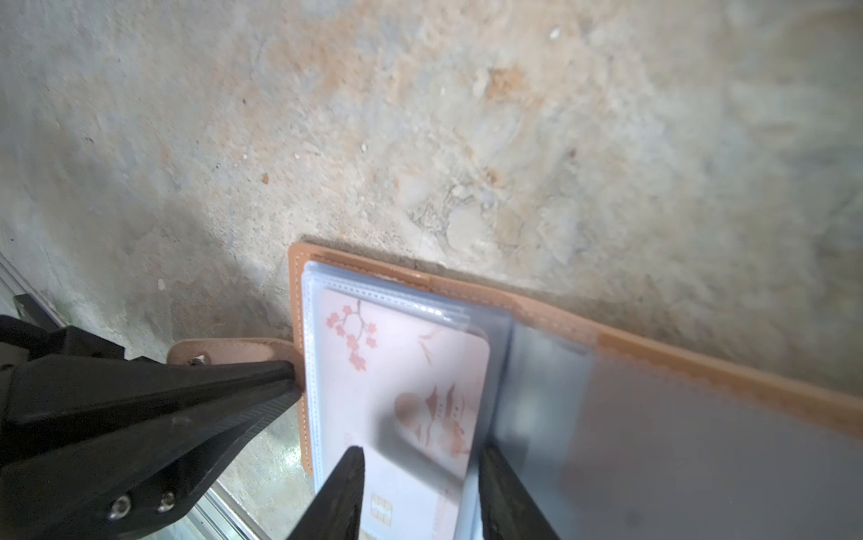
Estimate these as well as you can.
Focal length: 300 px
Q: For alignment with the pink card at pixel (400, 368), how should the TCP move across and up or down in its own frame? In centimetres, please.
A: left by 0.6 cm, up by 2.3 cm
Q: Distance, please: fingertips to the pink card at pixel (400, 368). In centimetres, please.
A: 2.7 cm
